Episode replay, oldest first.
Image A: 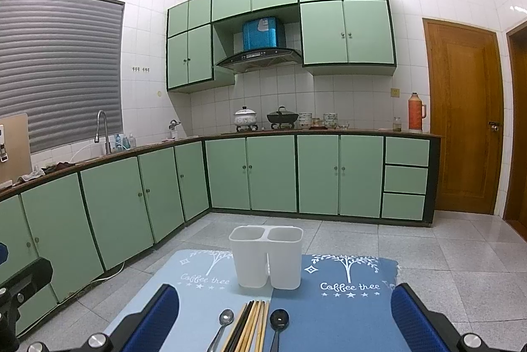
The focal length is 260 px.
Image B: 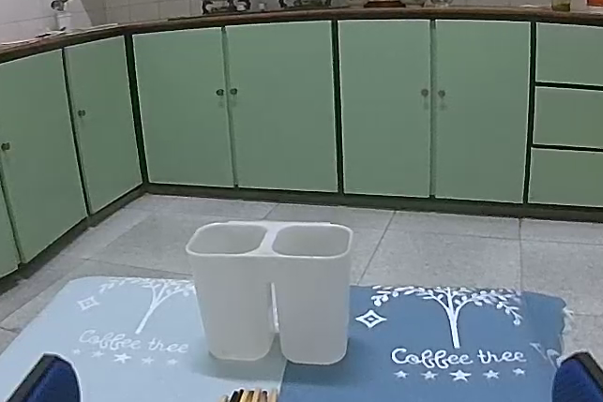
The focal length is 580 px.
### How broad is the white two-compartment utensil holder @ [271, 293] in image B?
Maybe 5.7 inches.

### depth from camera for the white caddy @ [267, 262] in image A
It's 21.7 inches away.

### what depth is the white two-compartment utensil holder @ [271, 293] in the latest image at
I'd estimate 21.2 inches.

